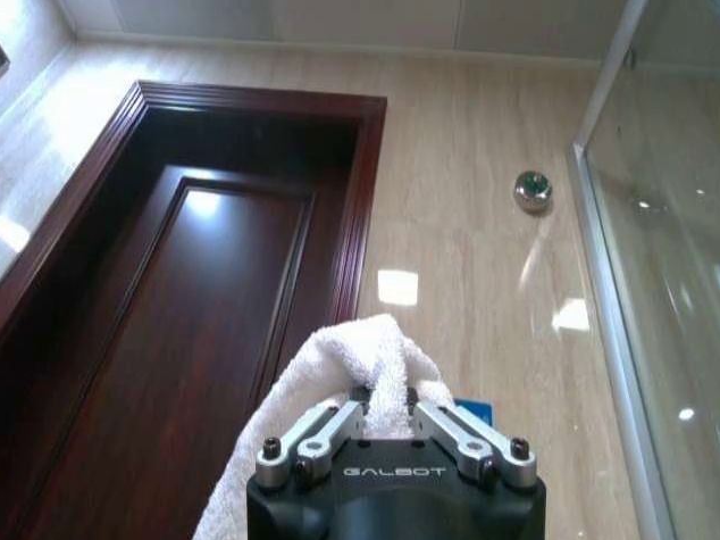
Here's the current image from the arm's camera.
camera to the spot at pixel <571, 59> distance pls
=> 118.0 centimetres
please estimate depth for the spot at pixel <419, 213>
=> 94.8 centimetres
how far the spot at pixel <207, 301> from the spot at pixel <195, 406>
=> 21.9 centimetres
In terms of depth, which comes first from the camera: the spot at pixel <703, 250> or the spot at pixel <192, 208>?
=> The spot at pixel <703, 250>
